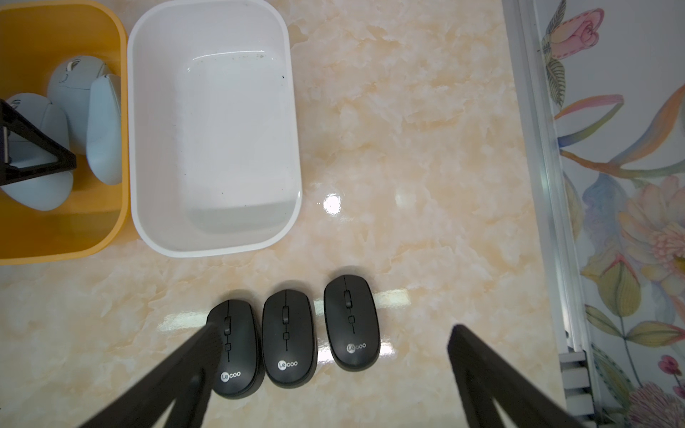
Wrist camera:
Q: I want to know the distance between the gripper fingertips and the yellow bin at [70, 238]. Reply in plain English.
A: About 36.6 centimeters from the yellow bin at [70, 238].
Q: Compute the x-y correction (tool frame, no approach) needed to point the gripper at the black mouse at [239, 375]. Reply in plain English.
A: About 10.1 centimeters to the left and 17.1 centimeters down.
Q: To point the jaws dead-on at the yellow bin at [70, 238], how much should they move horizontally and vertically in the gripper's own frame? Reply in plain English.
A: Aligning the claw with the yellow bin at [70, 238] in the end effector's frame takes 31.6 centimeters to the left and 7.1 centimeters down.
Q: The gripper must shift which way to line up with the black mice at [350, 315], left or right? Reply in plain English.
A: It's right for the black mice at [350, 315].
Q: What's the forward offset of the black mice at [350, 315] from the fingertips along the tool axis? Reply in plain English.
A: Roughly 12.1 centimeters.
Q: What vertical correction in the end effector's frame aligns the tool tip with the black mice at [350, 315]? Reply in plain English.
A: In the gripper frame, the vertical correction needed to align with the black mice at [350, 315] is 12.8 centimeters down.
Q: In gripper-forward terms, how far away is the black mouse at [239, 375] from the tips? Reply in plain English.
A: 8.6 centimeters or so.
